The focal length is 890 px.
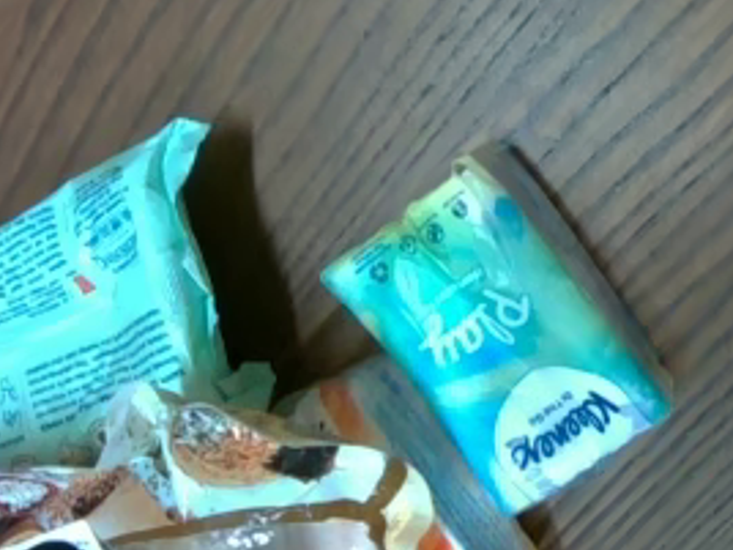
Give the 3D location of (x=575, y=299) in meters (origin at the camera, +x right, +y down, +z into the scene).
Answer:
(0.046, 0.005, 0.191)

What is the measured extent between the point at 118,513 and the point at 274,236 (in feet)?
0.256

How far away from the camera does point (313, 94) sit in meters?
0.234

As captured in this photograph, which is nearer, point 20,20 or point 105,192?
point 105,192

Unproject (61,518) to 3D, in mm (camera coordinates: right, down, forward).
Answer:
(-68, 56, 219)

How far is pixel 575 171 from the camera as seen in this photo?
21.2cm

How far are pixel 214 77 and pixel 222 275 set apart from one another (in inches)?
2.07

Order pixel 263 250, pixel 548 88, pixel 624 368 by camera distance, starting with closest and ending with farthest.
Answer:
pixel 624 368 < pixel 548 88 < pixel 263 250

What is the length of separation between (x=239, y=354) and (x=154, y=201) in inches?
2.13

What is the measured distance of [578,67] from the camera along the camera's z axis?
0.682ft

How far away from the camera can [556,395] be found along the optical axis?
19.5cm

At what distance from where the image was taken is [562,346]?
0.630 ft

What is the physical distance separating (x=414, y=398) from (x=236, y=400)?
0.142 ft

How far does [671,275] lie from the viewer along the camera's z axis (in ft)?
0.681

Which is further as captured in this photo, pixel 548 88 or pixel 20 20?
pixel 20 20

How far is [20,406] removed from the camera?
0.255 m

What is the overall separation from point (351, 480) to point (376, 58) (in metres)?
0.103

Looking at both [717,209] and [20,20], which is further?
[20,20]

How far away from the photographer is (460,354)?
20.0 centimetres

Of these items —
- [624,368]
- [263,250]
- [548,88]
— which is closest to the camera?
[624,368]

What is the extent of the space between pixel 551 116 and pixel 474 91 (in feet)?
0.066

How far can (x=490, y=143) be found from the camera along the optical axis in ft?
0.712

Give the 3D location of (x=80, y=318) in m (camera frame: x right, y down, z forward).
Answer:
(-0.070, 0.011, 0.240)
